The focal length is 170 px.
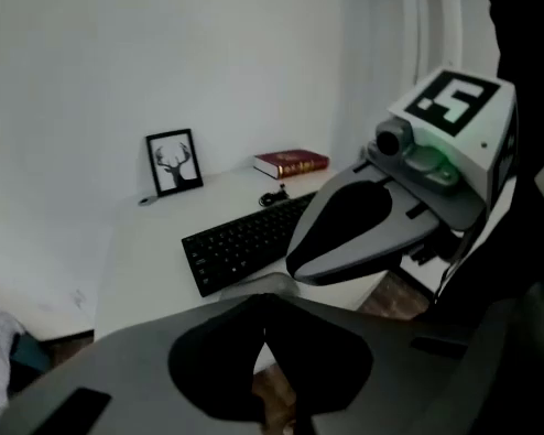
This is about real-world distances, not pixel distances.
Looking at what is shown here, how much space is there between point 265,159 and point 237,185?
169 millimetres

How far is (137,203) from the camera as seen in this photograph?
0.434m

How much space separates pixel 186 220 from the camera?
1.209 feet

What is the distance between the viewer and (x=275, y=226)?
0.329m

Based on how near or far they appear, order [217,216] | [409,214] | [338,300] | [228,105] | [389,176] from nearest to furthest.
[409,214]
[389,176]
[338,300]
[217,216]
[228,105]

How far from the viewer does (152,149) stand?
42.2 cm

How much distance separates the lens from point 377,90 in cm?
76.6

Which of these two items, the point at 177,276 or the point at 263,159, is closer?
the point at 177,276

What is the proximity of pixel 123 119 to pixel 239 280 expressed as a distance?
566mm

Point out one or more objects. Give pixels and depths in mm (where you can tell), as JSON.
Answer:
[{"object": "keyboard", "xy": [246, 243], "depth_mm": 287}, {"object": "mouse", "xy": [260, 283]}]

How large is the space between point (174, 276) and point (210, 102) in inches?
21.20

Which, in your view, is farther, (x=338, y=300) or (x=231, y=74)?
(x=231, y=74)

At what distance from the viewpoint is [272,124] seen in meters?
0.631

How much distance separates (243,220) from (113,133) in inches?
19.57

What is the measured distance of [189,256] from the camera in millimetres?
258

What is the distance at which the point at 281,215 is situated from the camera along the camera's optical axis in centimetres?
35.4

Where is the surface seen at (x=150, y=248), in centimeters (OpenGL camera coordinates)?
(-24.8, -6.7, -28.9)

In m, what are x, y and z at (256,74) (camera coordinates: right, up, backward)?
(-0.049, 0.522, -0.484)
